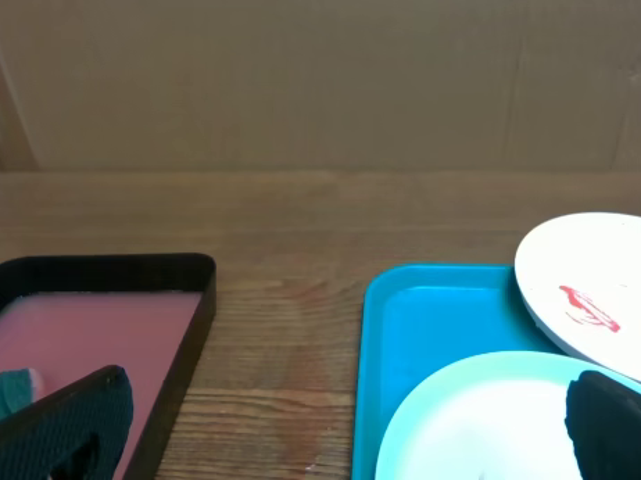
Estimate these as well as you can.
- How far off are the gripper fingertips from the tray at (443, 311)?
(A) 41 cm
(B) 27 cm
- B
